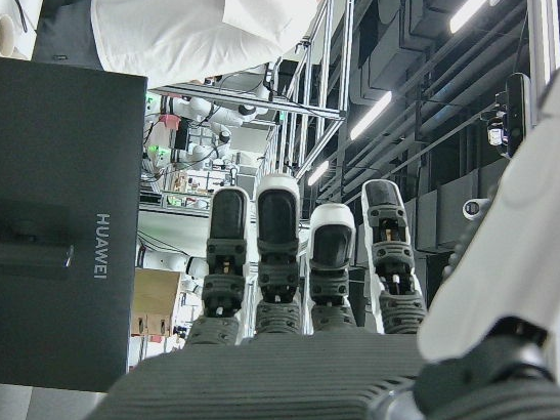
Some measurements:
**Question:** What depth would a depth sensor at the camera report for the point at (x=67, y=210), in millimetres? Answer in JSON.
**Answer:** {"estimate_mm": 737}

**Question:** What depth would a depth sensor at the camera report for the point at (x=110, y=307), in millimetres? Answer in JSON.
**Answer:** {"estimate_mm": 774}

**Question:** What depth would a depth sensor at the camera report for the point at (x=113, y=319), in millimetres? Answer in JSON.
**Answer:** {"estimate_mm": 779}

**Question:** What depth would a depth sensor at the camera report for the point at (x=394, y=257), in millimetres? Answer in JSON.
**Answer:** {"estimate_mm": 200}

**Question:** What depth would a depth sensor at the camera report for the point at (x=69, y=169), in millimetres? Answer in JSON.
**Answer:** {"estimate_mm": 727}

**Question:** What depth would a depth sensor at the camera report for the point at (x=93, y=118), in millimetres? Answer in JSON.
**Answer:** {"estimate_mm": 719}

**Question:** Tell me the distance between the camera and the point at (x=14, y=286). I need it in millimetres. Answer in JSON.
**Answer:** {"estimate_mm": 757}

